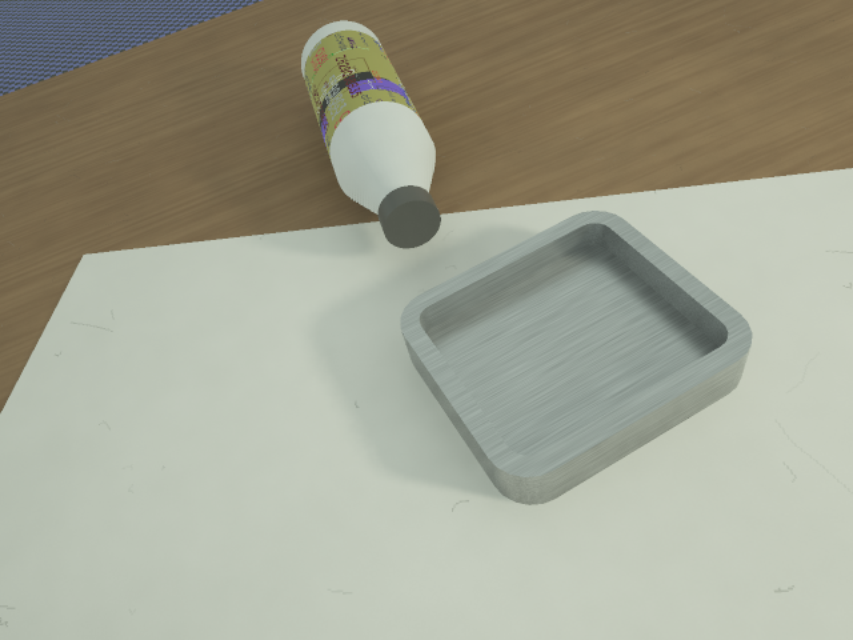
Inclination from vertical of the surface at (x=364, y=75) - 79 degrees
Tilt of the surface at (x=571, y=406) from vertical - 90 degrees
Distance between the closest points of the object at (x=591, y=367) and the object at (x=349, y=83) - 3.7 cm
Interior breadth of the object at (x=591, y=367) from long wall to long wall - 9.0 cm
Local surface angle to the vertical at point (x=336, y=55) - 80 degrees
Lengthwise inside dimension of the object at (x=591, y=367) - 10.3 cm
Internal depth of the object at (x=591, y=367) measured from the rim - 1.5 cm
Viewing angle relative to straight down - 41 degrees
